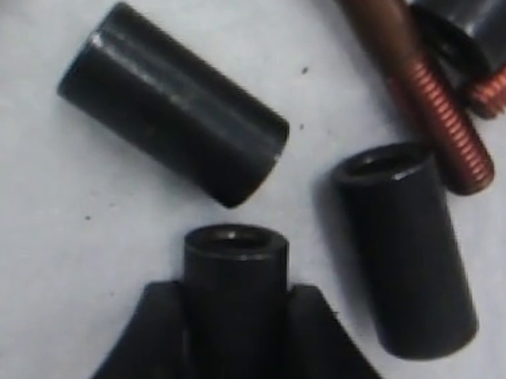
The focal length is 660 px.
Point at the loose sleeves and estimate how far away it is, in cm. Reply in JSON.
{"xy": [172, 102], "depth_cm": 9.8}
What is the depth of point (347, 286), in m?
0.127
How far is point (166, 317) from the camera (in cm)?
10.4
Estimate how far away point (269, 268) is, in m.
0.106
